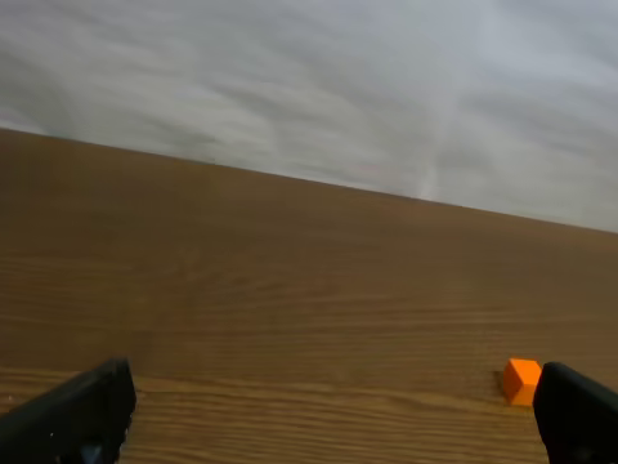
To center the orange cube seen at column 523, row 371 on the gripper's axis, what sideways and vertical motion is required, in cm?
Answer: Right: 14.7 cm, down: 18.1 cm.
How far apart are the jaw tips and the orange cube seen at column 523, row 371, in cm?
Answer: 30.3 cm.
